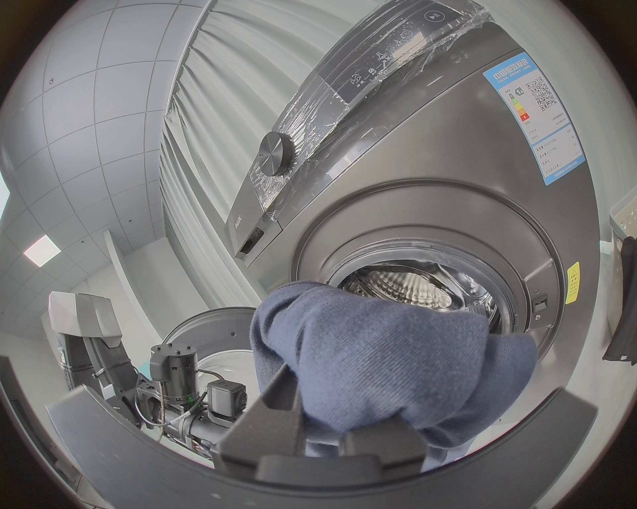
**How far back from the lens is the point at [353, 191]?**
Approx. 181 mm.

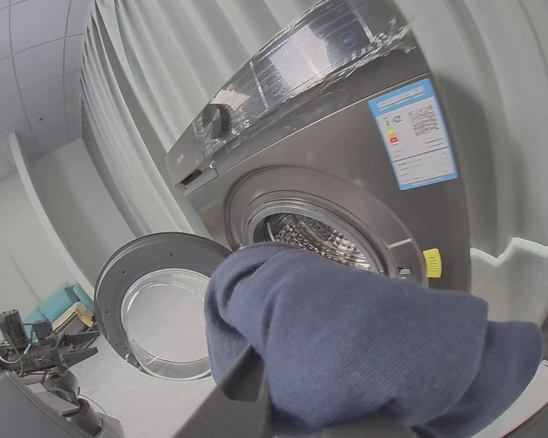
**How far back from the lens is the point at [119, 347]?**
Approx. 444 mm.

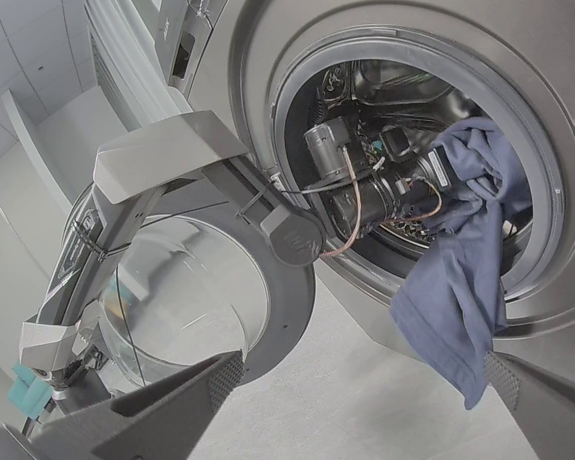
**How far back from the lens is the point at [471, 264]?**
Approx. 223 mm.

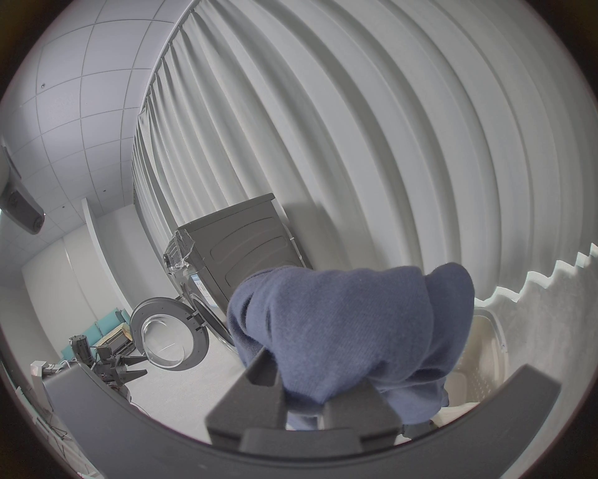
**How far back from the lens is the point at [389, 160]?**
Approx. 524 mm.

